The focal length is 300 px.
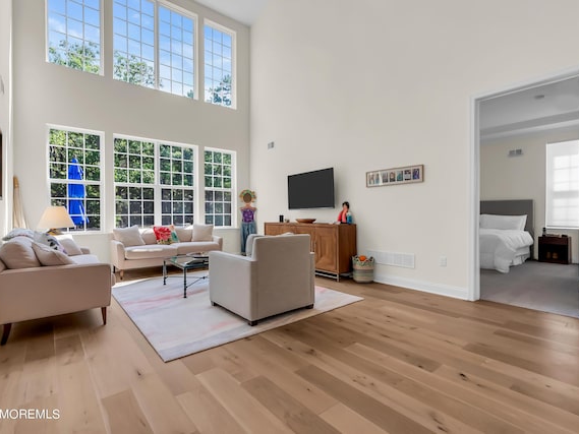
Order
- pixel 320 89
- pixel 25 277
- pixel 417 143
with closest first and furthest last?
pixel 25 277, pixel 417 143, pixel 320 89

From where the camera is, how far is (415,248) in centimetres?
406

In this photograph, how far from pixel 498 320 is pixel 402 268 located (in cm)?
142

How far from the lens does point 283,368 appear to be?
1.98 meters

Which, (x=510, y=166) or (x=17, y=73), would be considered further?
(x=510, y=166)

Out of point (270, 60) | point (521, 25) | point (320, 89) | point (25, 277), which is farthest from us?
point (270, 60)

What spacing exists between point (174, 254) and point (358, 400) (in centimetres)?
424

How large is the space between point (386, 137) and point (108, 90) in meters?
4.89

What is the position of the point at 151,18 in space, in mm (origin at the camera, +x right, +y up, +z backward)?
(-2744, 3927, -5948)

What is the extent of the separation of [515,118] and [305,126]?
4009 millimetres

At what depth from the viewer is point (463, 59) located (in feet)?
11.7

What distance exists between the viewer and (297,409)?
1.57 meters

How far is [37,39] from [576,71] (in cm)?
711

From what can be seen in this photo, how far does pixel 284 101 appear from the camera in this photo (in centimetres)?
620

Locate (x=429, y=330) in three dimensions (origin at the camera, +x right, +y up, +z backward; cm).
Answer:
(120, -98, -263)

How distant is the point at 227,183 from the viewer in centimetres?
707

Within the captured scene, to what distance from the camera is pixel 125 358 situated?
83.7 inches

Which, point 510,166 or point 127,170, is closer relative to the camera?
point 127,170

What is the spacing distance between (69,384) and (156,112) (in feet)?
17.4

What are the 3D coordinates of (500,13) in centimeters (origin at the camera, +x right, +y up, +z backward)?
(224, 217, -328)

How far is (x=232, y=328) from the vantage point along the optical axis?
105 inches

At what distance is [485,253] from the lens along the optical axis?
530 centimetres

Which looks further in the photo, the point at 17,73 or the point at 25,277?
the point at 17,73
